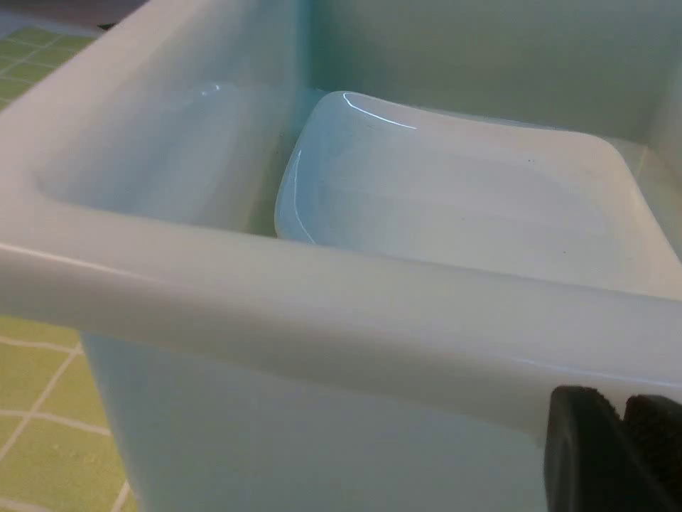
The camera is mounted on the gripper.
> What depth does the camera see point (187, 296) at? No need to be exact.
about 5 in
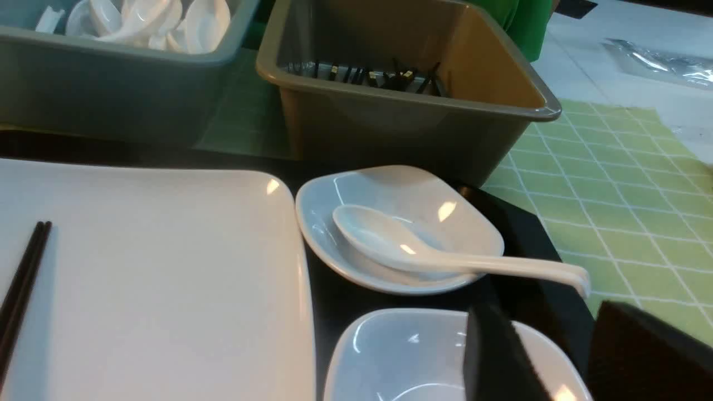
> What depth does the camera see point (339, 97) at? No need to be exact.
about 13 in
